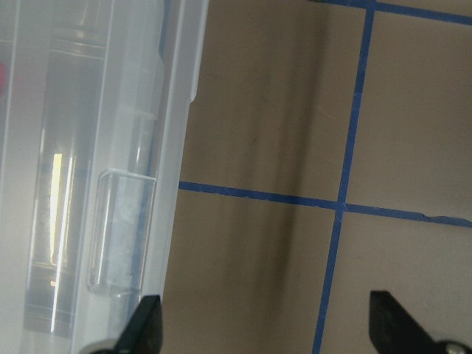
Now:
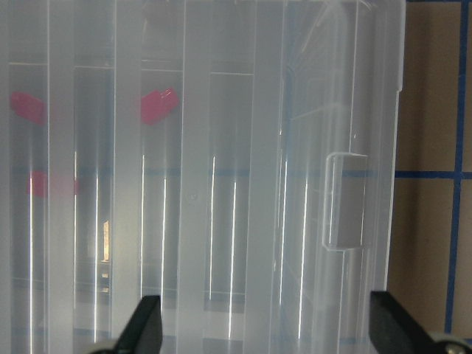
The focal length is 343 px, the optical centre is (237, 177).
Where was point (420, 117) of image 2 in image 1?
[305, 136]
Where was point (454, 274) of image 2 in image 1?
[325, 317]
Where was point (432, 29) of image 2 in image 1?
[330, 36]
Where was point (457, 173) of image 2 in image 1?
[340, 204]
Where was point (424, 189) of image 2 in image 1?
[300, 218]
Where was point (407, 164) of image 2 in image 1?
[285, 188]
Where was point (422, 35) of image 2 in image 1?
[317, 41]
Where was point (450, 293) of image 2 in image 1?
[318, 337]
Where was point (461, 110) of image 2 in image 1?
[352, 134]
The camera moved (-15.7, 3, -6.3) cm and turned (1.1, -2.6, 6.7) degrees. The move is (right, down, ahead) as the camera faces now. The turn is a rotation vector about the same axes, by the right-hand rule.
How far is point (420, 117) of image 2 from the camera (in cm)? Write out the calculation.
Same point in image 1: (305, 136)
Lens distortion: small
Without the rotation = (305, 136) rotated by (-1.1, 2.6, -6.7) degrees = (316, 134)
Parallax in x = 316 − 420 = -104 px
Pixels from centre = 316 − 237 = 79 px
Depth = (focal length × move right − pixels from centre × move ahead) ÷ parallax = (343 × (-15.7) − 79 × (-6.3)) ÷ (-104) = (-5385.1 − (-497.7)) ÷ (-104) = -4887.4 ÷ (-104) = 47.0 cm
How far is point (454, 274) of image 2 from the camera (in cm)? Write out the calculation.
Same point in image 1: (325, 317)
Lens distortion: small
Without the rotation = (325, 317) rotated by (-1.1, 2.6, -6.7) degrees = (359, 314)
Parallax in x = 359 − 454 = -95 px
Pixels from centre = 359 − 237 = 122 px
Depth = (focal length × move right − pixels from centre × move ahead) ÷ parallax = (343 × (-15.7) − 122 × (-6.3)) ÷ (-95) = (-5385.1 − (-768.6)) ÷ (-95) = -4616.5 ÷ (-95) = 48.6 cm
